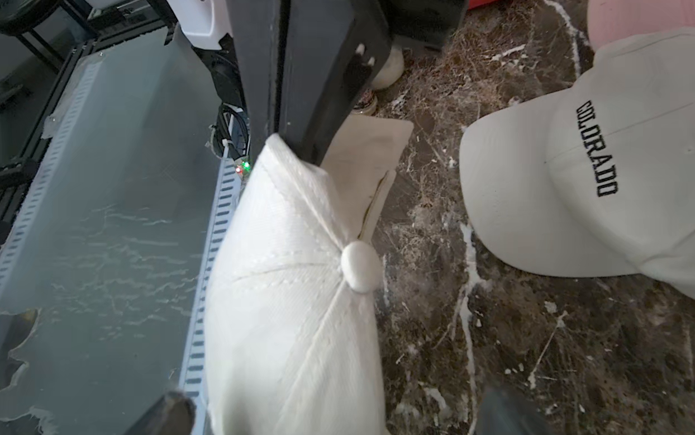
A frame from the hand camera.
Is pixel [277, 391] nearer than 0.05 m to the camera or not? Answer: Nope.
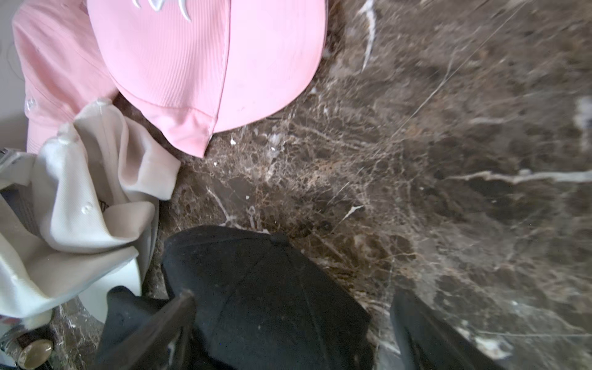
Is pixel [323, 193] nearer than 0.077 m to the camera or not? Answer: Nope.
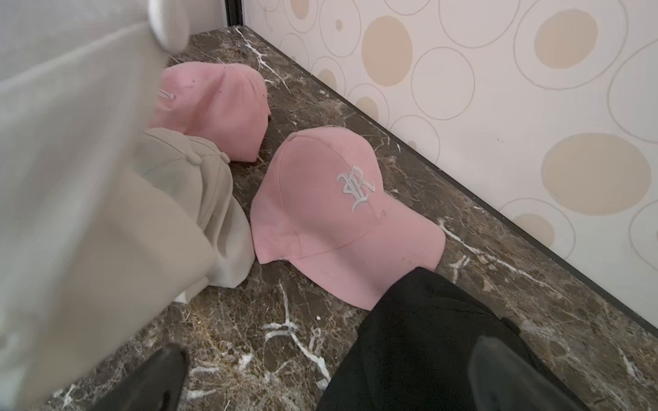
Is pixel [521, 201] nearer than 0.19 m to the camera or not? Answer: Nope.
